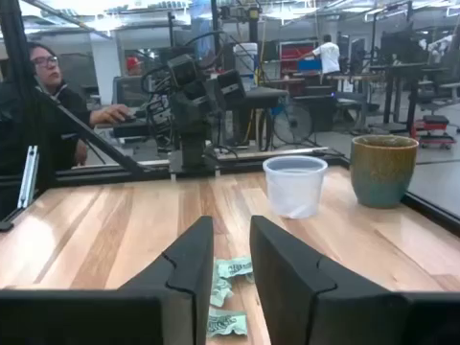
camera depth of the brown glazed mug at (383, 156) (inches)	19.6
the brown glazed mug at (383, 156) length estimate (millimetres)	134
